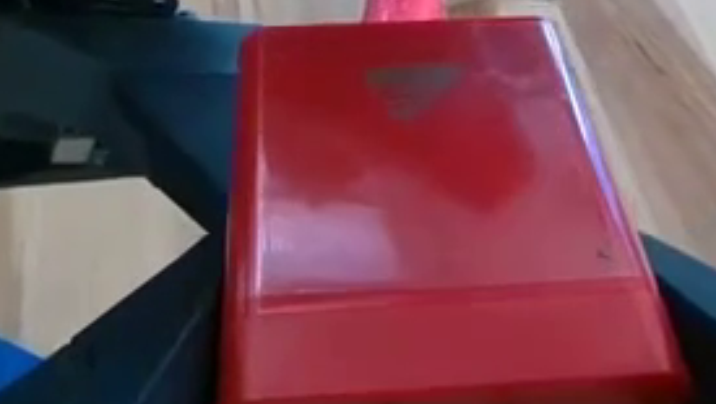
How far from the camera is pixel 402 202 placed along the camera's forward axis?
8.7 centimetres

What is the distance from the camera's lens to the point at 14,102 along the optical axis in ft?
0.50

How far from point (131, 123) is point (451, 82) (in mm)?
59

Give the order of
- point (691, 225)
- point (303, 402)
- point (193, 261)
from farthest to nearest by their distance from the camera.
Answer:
1. point (691, 225)
2. point (193, 261)
3. point (303, 402)

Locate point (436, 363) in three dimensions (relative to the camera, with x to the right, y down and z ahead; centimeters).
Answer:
(0.7, 1.4, 7.7)

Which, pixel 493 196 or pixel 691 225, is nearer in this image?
pixel 493 196

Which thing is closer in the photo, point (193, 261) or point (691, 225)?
point (193, 261)

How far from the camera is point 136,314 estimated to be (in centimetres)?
8.2

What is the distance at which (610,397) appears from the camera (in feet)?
0.25

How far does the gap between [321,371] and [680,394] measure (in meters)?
0.04

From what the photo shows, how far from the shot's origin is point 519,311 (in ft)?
0.26

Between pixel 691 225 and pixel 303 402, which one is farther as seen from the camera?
pixel 691 225

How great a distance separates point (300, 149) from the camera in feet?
0.30

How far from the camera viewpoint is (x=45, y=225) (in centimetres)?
33.3

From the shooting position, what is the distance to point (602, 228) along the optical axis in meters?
0.09

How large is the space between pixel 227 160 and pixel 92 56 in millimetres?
33

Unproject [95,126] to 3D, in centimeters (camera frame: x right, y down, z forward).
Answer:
(-4.4, -1.3, 14.1)

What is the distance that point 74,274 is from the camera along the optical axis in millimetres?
318

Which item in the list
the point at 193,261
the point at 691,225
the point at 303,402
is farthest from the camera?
the point at 691,225

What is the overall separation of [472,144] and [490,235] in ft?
0.04

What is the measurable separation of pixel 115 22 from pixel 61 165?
0.05 m

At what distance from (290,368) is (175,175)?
0.191 feet

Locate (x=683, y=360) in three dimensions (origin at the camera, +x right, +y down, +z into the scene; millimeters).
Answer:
(31, 15, 83)
